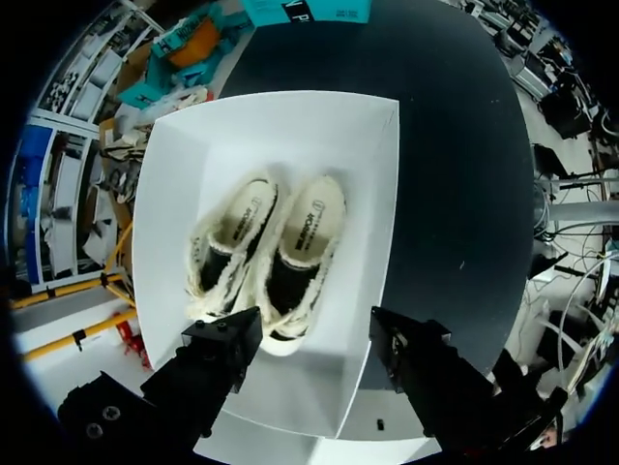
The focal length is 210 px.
Question: What's the camera's distance to pixel [217, 180], in centimeters? Round it.
Answer: It's roughly 31 centimeters from the lens.

Question: Between pixel [148, 250] and pixel [425, 319], what's the distance, in centimeters? Round it.
Answer: 42 centimeters

Question: Distance from camera to pixel [148, 250]: does it exceed 10 centimeters? True or false?
Answer: True.

Question: Estimate how far from the lens pixel [176, 212] is. (Unit: centimeters) Round it.
Answer: It's about 26 centimeters away.

Question: In this picture, how far from the camera is pixel [262, 223], in centimeters? Round it.
Answer: I'd estimate 25 centimeters.

Question: In this picture, how far from the camera is pixel [330, 104], in centimeters? Round it.
Answer: About 16 centimeters.

Question: is pixel [248, 112] more distant from the lens than pixel [425, 319]
True or false?
Answer: False.

